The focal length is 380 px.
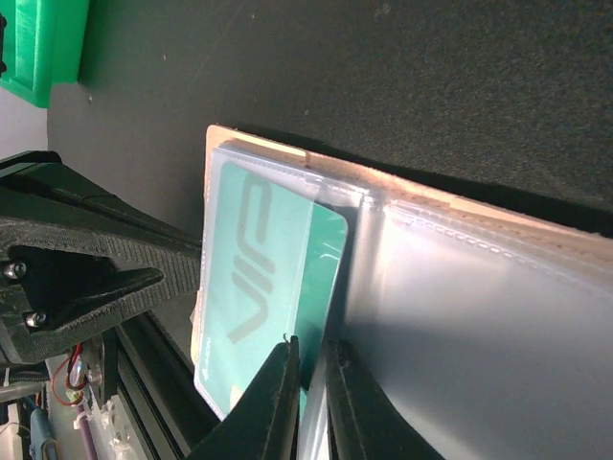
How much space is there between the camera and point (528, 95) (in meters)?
0.063

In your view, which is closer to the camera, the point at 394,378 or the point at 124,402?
the point at 394,378

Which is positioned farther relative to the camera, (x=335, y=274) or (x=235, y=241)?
(x=235, y=241)

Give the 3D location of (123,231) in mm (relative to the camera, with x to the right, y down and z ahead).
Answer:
(-63, 0, 130)

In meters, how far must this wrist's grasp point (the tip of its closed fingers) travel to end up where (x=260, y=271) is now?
0.031

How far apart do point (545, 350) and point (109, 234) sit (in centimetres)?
12.7

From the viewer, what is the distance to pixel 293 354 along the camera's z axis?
3.35 inches

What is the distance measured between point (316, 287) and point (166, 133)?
13.0cm

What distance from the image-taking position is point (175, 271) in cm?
13.7

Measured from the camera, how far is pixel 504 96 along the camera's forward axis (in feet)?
0.217

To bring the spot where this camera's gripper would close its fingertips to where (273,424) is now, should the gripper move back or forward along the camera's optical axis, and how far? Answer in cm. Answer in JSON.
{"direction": "back", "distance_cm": 3.9}

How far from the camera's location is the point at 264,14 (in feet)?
0.385

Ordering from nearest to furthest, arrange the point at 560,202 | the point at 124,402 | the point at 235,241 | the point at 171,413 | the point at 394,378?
the point at 560,202 < the point at 394,378 < the point at 235,241 < the point at 171,413 < the point at 124,402

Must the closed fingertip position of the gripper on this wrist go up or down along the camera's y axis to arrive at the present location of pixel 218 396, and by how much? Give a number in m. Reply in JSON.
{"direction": "down", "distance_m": 0.028}

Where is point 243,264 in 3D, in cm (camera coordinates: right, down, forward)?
(-1.9, 1.0, 11.9)

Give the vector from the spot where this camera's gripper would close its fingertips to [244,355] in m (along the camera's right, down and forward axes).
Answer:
(-0.022, 0.007, 0.027)

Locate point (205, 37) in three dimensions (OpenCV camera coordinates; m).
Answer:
(-0.039, -0.077, 0.148)

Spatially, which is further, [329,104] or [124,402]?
[124,402]

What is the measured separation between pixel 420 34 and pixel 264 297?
0.078 metres

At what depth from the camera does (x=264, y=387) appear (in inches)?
2.65

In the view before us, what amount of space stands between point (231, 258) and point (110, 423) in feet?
0.773

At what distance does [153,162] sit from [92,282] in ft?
0.234

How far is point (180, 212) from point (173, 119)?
4.4 centimetres

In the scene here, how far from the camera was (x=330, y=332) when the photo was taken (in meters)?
0.095

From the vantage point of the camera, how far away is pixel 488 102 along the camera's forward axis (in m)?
0.068

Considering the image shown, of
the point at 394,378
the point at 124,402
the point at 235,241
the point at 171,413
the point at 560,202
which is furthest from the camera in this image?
the point at 124,402

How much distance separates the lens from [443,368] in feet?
0.249
